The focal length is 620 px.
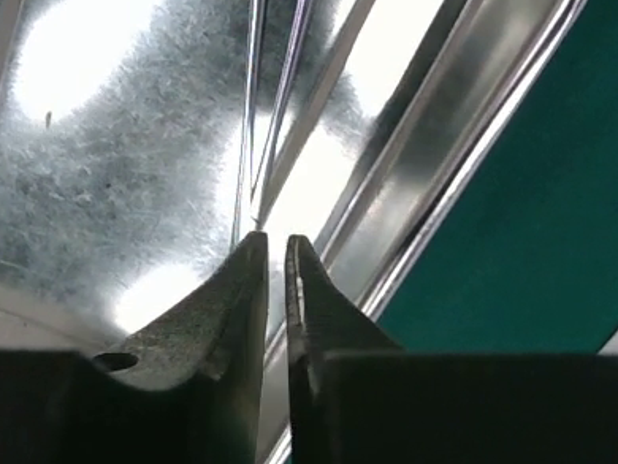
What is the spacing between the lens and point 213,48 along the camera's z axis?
0.173 metres

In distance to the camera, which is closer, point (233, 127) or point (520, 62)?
point (520, 62)

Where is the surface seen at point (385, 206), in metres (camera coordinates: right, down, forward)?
(0.025, -0.008, 0.199)

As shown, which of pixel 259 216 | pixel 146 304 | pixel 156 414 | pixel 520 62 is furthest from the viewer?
pixel 146 304

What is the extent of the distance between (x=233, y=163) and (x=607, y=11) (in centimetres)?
11.7

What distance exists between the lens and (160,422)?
46 millimetres

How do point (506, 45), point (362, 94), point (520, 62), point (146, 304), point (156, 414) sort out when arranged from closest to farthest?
point (156, 414) < point (520, 62) < point (506, 45) < point (362, 94) < point (146, 304)

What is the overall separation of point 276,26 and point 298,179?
0.161ft

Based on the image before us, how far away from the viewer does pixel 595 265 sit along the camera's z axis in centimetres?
21.1

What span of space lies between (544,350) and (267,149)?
128mm

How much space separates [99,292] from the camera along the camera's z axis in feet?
0.720

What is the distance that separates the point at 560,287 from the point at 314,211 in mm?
90

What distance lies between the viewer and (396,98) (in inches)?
7.12

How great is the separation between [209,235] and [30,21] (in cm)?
8.5

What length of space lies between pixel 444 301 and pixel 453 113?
72 mm

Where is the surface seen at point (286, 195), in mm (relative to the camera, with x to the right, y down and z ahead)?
(-7, -12, 199)

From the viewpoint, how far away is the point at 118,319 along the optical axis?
0.226 metres

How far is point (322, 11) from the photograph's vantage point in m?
0.167

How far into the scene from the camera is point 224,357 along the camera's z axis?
0.261 feet

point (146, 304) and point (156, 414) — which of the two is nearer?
point (156, 414)

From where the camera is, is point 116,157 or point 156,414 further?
point 116,157

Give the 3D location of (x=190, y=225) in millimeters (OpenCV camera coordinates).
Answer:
(-39, -2, 205)

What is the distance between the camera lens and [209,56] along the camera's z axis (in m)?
0.175
